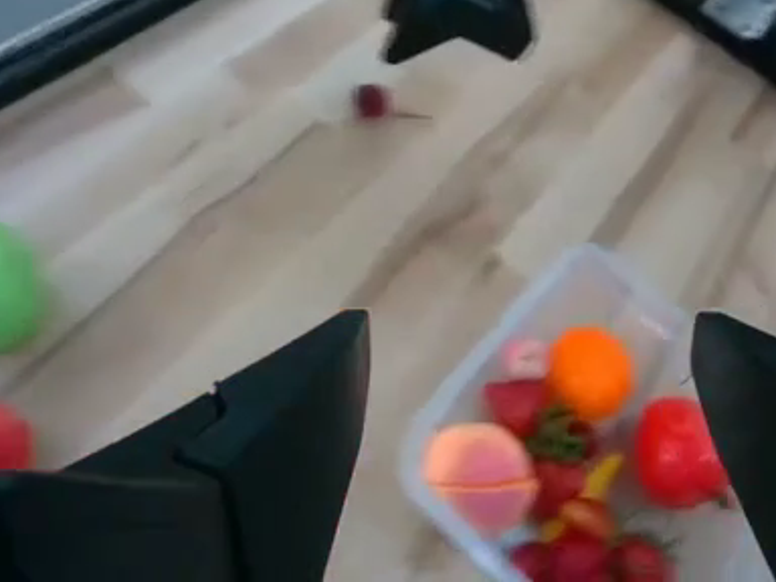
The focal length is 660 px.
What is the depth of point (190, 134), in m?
0.40
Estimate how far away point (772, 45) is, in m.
0.57
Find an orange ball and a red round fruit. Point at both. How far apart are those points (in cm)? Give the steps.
Orange ball: pixel (593, 362), depth ≈ 35.8 cm
Red round fruit: pixel (682, 473), depth ≈ 33.0 cm
Offset in the image plane ≈ 6.5 cm
Depth offset = 35.8 − 33.0 = 2.8 cm
Distance = √(offset in the image plane² + depth offset²) = √(6.5² + 2.8²) = 7.1 cm
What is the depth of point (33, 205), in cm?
35.5
